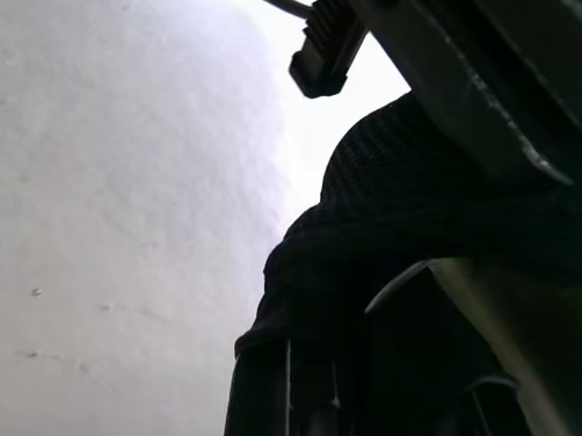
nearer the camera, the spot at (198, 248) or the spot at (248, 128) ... The spot at (198, 248)
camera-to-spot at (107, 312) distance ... 14.6 centimetres
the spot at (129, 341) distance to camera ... 14.4 centimetres
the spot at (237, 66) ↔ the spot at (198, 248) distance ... 16.3 centimetres
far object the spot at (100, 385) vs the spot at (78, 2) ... The spot at (78, 2)
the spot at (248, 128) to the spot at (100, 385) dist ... 17.0 centimetres
